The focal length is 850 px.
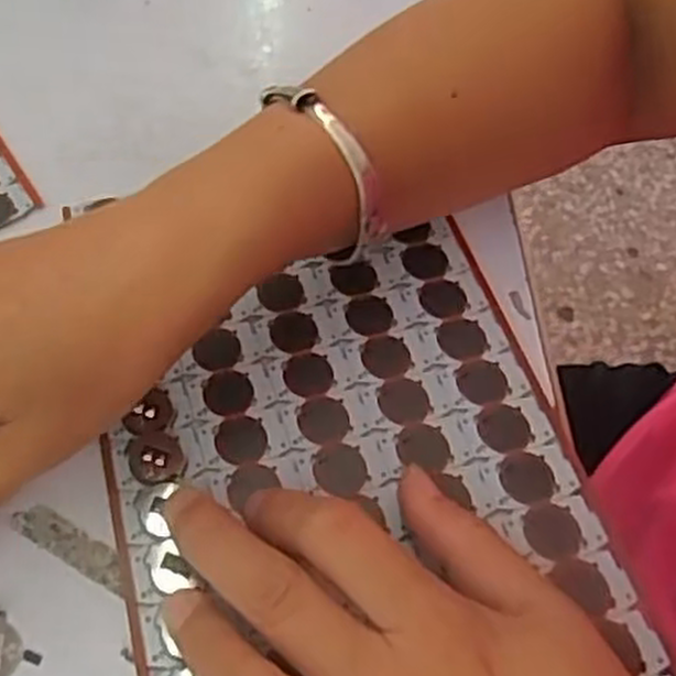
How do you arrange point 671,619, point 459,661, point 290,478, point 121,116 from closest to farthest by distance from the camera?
point 459,661 < point 290,478 < point 671,619 < point 121,116

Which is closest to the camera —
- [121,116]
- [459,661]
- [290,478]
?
[459,661]

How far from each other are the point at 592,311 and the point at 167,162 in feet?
3.315

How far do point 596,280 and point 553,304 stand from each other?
3.14 inches

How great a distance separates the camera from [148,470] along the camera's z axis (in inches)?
11.55

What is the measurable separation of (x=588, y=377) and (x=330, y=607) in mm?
356

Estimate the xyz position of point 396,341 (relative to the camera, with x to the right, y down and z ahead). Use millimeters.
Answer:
(21, 0, 331)

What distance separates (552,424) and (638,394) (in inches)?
9.84

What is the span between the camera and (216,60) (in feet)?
1.305

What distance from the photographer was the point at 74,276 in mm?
236

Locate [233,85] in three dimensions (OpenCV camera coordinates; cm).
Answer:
(-4.9, -11.9, 38.8)

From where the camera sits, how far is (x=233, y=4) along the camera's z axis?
41.9cm

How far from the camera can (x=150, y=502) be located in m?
0.289

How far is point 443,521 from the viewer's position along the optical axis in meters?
0.284

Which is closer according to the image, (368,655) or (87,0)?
(368,655)

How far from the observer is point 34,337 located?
9.05 inches

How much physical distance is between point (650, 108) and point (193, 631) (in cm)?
24.2

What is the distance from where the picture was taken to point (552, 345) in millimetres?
1235

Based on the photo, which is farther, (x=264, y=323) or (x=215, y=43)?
(x=215, y=43)

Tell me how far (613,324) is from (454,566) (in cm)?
104.9

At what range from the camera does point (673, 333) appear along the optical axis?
4.139 feet

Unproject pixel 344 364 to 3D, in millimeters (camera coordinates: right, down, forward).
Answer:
(1, 9, 324)

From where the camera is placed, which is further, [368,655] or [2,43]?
[2,43]
